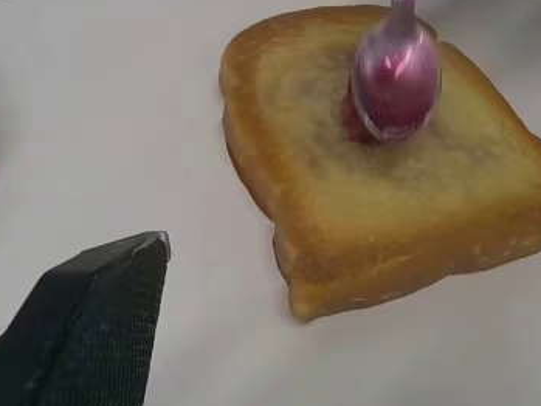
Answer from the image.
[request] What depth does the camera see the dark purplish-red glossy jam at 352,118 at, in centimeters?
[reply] 22.9
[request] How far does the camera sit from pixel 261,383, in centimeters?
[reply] 18.8
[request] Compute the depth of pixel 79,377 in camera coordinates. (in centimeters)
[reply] 7.1
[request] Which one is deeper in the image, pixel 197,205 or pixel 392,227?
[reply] pixel 197,205
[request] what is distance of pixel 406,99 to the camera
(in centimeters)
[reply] 19.6
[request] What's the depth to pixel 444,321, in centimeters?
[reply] 20.3
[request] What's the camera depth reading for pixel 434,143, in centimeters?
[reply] 22.2
